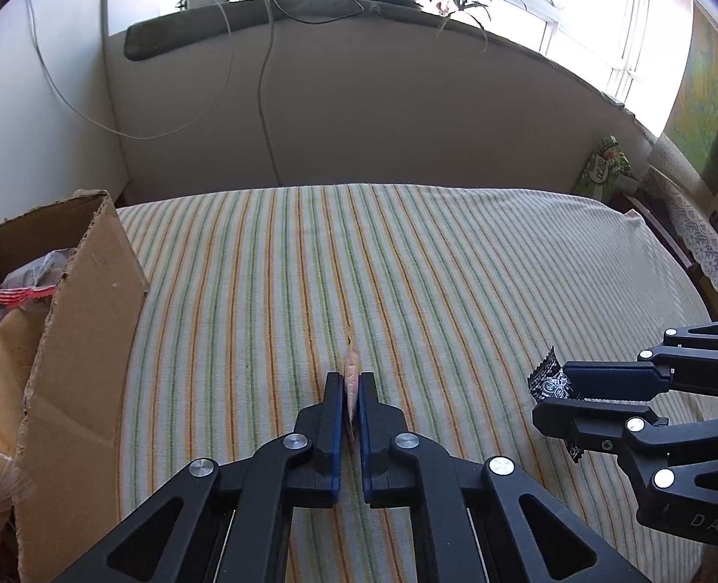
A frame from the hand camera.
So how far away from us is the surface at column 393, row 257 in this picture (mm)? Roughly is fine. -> About 180 mm.
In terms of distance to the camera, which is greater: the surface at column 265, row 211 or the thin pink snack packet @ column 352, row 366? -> The surface at column 265, row 211.
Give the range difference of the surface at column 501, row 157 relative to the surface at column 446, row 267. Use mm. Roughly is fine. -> About 432 mm.
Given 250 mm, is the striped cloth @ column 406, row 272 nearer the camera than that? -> Yes.
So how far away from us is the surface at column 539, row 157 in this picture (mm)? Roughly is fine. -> About 631 mm.
